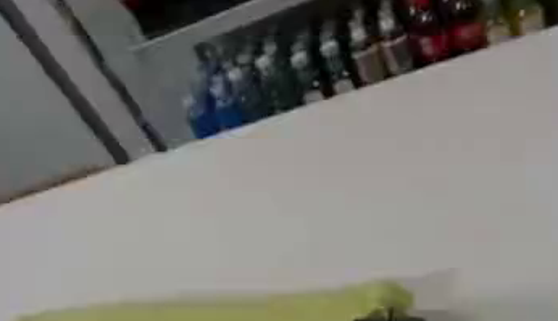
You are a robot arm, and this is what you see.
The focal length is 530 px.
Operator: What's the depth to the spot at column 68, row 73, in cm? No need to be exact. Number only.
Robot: 206
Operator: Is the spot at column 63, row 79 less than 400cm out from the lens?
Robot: yep
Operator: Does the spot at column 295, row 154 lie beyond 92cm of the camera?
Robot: nope
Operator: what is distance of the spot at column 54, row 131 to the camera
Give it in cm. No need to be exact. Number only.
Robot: 221
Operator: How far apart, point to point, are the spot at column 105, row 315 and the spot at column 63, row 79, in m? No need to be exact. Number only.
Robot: 1.84
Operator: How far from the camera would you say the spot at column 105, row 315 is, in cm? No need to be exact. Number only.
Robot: 38
